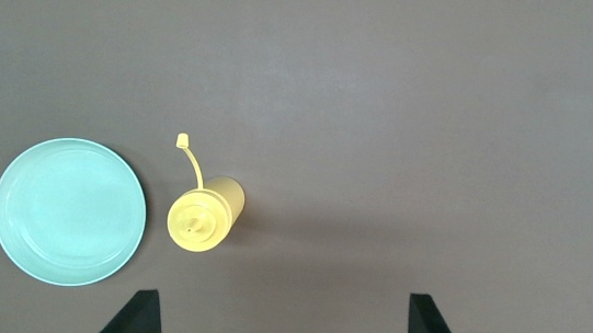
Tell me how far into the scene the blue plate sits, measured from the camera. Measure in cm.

57.7

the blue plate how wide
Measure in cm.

19.8

